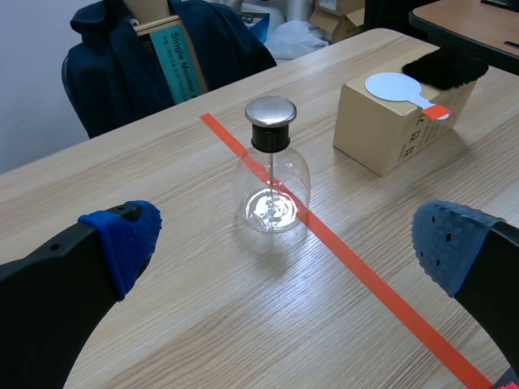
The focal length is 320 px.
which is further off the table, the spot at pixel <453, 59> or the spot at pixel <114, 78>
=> spot at pixel <453, 59>
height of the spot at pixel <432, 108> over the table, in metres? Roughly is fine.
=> 0.10
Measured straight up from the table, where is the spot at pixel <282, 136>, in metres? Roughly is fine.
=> 0.13
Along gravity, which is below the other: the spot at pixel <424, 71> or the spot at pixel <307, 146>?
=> spot at pixel <307, 146>
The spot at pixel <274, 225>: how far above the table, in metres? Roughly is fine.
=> 0.02
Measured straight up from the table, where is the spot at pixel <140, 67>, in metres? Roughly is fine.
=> 0.06
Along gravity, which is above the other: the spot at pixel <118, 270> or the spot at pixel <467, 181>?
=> spot at pixel <118, 270>
